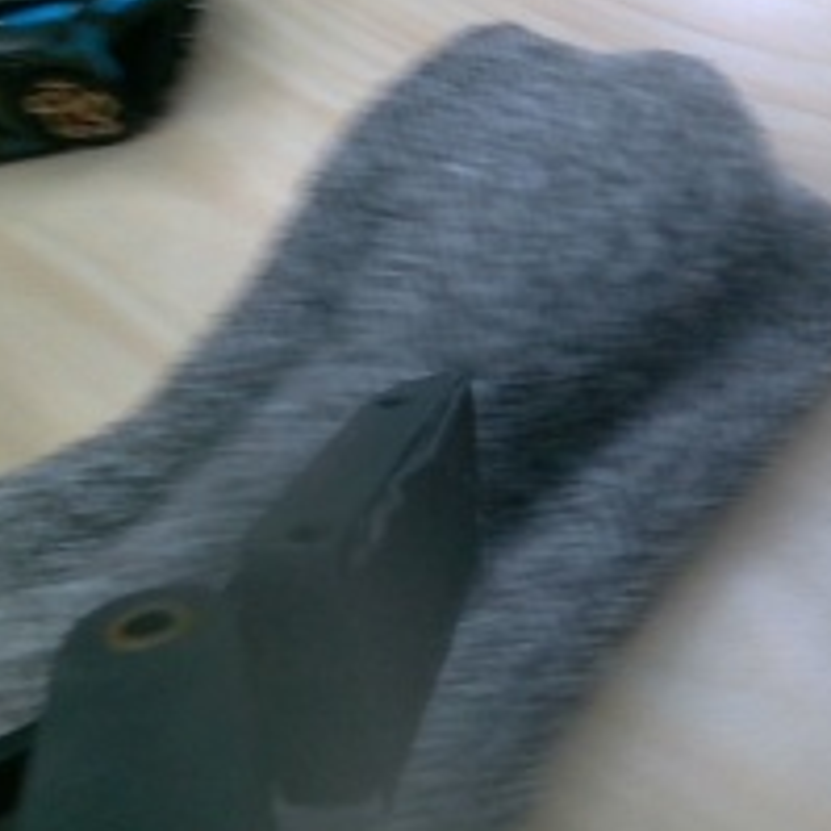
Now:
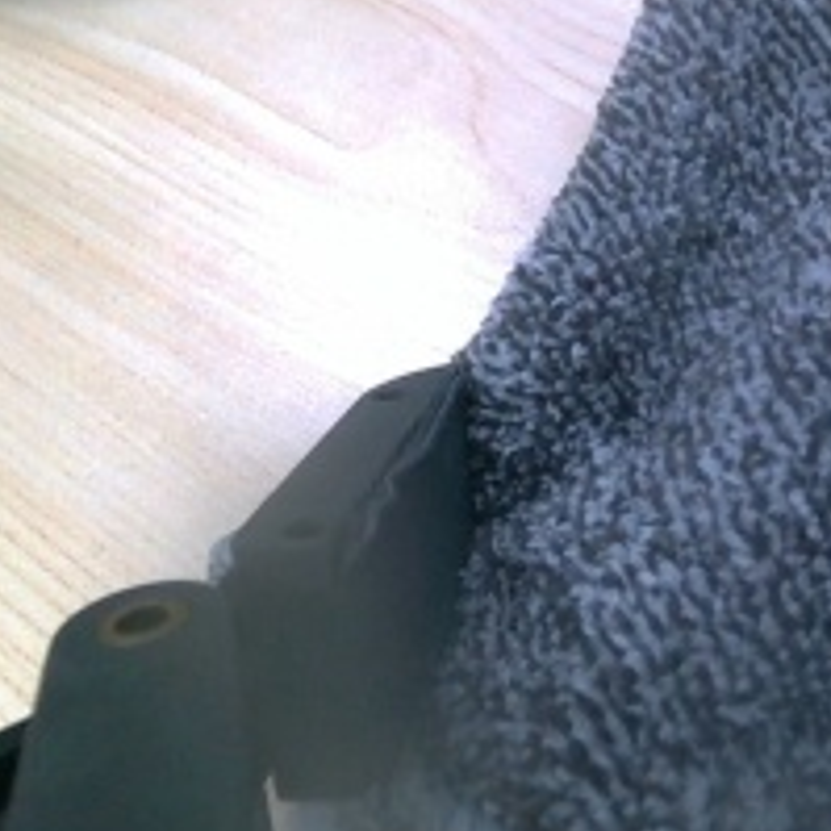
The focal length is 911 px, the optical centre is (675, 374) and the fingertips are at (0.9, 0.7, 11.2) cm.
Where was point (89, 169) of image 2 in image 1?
[2, 348]
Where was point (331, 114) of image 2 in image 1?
[190, 308]
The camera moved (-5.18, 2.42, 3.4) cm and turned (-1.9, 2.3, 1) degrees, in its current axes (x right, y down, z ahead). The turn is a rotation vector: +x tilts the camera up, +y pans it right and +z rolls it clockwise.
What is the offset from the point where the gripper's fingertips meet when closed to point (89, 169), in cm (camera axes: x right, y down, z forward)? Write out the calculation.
Match in image 1: (2, 348)
Lens distortion: small
With the camera's turn undone = (2, 348) rotated by (1.9, -2.3, -1) degrees = (-58, 329)
Shift in y = 329 − 169 = 160 px
Pixels from centre = 329 − 374 = -45 px
Depth = (focal length × move down − pixels from centre × move ahead) / shift = (911 × 2.42 − (-45) × 3.4) / 160 = (2204.62 − (-153)) / 160 = 2357.62 / 160 = 14.7 cm
Right of the camera = (x − centre x) × depth / focal length = (89 − 675) × 14.7 / 911 = -9.5 cm
Down from the camera = (y − centre y) × depth / focal length = (169 − 374) × 14.7 / 911 = -3.3 cm
From the fingertips = (right, down, depth) − fingertips = (-9.5, -3.3, 14.7) − (0.9, 0.7, 11.2) = (-10.4, -4.0, 3.5) cm
Between the fingers? no
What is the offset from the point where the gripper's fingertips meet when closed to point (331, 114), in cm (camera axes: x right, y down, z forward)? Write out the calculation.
Match in image 1: (190, 308)
Lens distortion: small
With the camera's turn undone = (190, 308) rotated by (1.9, -2.3, -1) degrees = (139, 285)
Shift in x = 139 − 331 = -192 px
Pixels from centre = 139 − 675 = -536 px
Depth = (focal length × move right − pixels from centre × move ahead) / shift = (911 × (-5.18) − (-536) × 3.4) / (-192) = (-4718.98 − (-1822.4)) / (-192) = -2896.58 / (-192) = 15.1 cm
Right of the camera = (x − centre x) × depth / focal length = (331 − 675) × 15.1 / 911 = -5.7 cm
Down from the camera = (y − centre y) × depth / focal length = (114 − 374) × 15.1 / 911 = -4.3 cm
From the fingertips = (right, down, depth) − fingertips = (-5.7, -4.3, 15.1) − (0.9, 0.7, 11.2) = (-6.6, -5.0, 3.9) cm
Between the fingers? no
